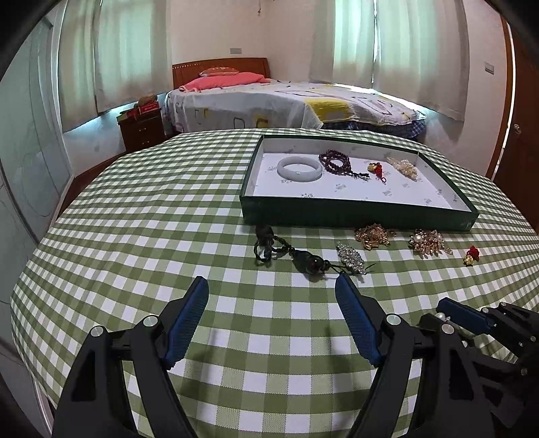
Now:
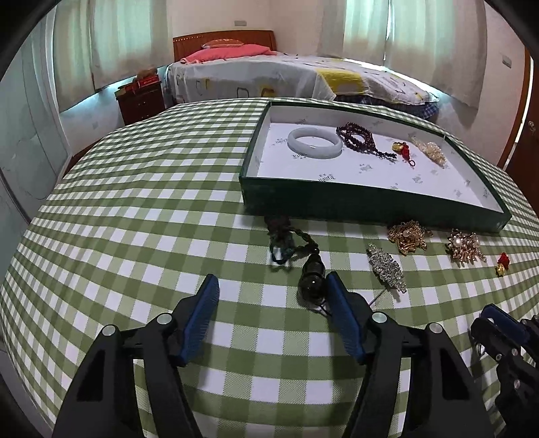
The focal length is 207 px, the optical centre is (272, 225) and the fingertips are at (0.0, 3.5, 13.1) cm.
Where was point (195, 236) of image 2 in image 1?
[207, 240]
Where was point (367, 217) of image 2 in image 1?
[339, 223]
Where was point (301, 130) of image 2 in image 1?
[289, 159]
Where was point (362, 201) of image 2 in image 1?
[335, 211]
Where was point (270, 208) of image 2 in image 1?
[263, 219]
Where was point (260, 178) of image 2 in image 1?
[256, 197]
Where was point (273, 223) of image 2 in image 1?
[258, 232]
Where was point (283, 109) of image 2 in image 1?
[274, 141]
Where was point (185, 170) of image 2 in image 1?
[195, 192]
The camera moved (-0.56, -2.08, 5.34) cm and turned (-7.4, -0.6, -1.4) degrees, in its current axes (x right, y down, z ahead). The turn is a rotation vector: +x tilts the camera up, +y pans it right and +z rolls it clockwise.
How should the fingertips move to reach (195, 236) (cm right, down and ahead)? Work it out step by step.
Match in image 1: (207, 240)
Lens distortion: small
Without the rotation = (207, 240) rotated by (7.4, 0.6, 1.4) degrees = (209, 212)
Disparity in y = 212 - 236 = -24 px
Pixels from centre = 212 - 225 = -13 px
Depth = (focal length * move down - pixels from centre * move ahead) / disparity = (207 * (-2.08) - (-13) * 5.34) / (-24) = (-430.56 - (-69.42)) / (-24) = -361.14 / (-24) = 15.0 cm
Right of the camera ~ -5.9 cm
Down from the camera ~ 0.8 cm
From the fingertips = (right, down, depth) - fingertips = (-5.9, 0.8, 15.0) - (0.0, 3.5, 13.1) = (-5.9, -2.7, 1.9) cm
Is that point where the fingertips would close? no
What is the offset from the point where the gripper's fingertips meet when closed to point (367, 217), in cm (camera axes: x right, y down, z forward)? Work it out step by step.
Match in image 1: (339, 223)
Lens distortion: too large to triangulate
Estimated depth ~ 15.4 cm
Right of the camera ~ 7.6 cm
Down from the camera ~ -0.7 cm
From the fingertips = (right, down, depth) - fingertips = (7.6, -0.7, 15.4) - (0.0, 3.5, 13.1) = (7.6, -4.2, 2.3) cm
Is that point where the fingertips would close? no
